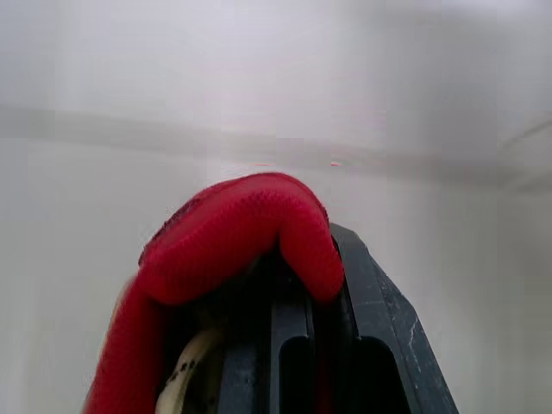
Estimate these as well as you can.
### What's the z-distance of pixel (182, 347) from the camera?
2.8in

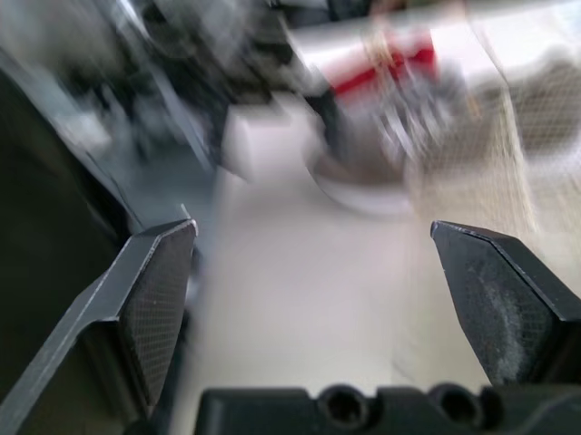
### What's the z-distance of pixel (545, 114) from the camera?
11.5in

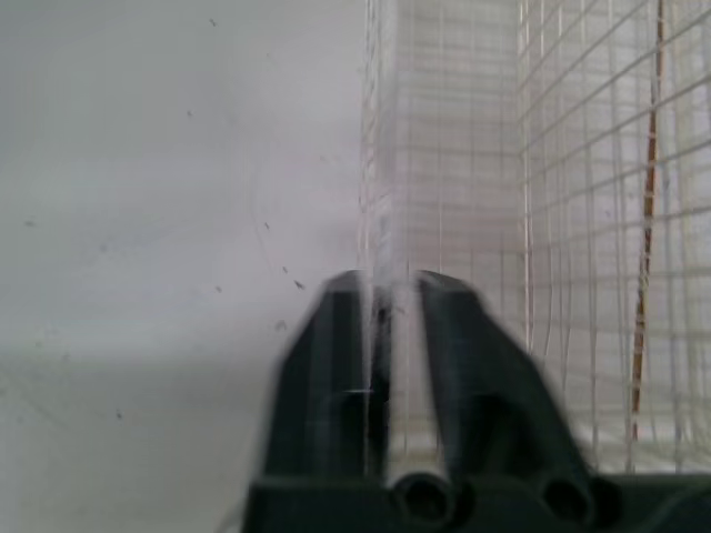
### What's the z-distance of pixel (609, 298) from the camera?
6.8in

